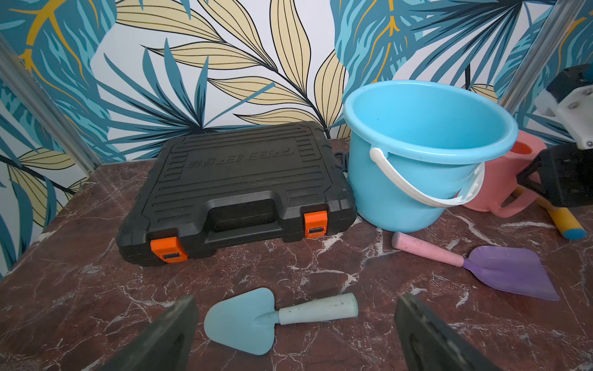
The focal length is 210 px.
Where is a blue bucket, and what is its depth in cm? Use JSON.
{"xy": [429, 130], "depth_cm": 38.6}
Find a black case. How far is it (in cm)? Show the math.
Pixel: (231, 187)
Edge pixels: (133, 207), (341, 170)
Span in pixels = √((341 − 133)² + (207 − 170)²) = 211 px
True span ≈ 35.0 cm
Depth = focal length × true span / span in pixels = 210 × 35.0 / 211 = 34.8 cm
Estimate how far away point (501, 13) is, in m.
0.485
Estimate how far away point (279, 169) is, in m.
0.384
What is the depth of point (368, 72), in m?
0.528
